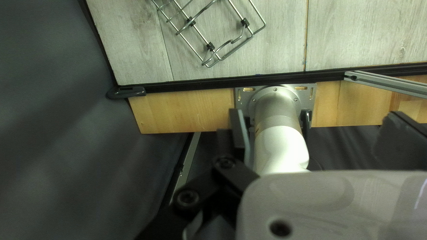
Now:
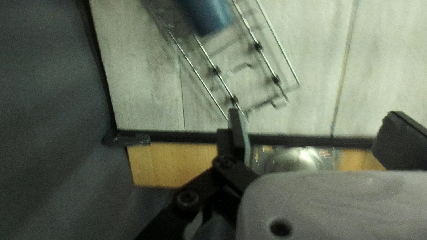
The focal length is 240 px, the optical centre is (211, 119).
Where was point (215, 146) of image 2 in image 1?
[202, 93]
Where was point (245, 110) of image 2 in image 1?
[221, 55]
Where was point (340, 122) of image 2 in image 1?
[311, 57]
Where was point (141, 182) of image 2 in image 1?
[145, 130]
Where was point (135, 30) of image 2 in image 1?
out of view
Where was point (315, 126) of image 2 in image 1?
[288, 63]
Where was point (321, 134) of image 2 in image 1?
[294, 70]
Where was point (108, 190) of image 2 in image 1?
[116, 135]
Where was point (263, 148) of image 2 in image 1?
[244, 88]
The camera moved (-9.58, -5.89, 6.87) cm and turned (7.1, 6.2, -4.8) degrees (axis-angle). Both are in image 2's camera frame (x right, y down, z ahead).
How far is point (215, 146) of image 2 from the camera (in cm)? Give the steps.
In image 1: (202, 93)
Lens distortion: small
Without the rotation = (202, 93) rotated by (-7.1, -6.2, 4.8) degrees = (177, 121)
Parallax in x = 177 - 215 = -38 px
Pixels from centre = 177 - 211 = -34 px
Depth = (focal length * move right - pixels from centre * move ahead) / parallax = (240 * (-9.58) - (-34) * 6.87) / (-38) = (-2299.2 - (-233.58)) / (-38) = -2065.62 / (-38) = 54.4 cm
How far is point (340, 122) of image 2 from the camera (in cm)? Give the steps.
In image 1: (311, 57)
Lens distortion: small
Without the rotation = (311, 57) rotated by (-7.1, -6.2, 4.8) degrees = (283, 97)
Parallax in x = 283 - 340 = -57 px
Pixels from centre = 283 - 211 = 72 px
Depth = (focal length * move right - pixels from centre * move ahead) / parallax = (240 * (-9.58) - 72 * 6.87) / (-57) = (-2299.2 - 494.64) / (-57) = -2793.84 / (-57) = 49.0 cm
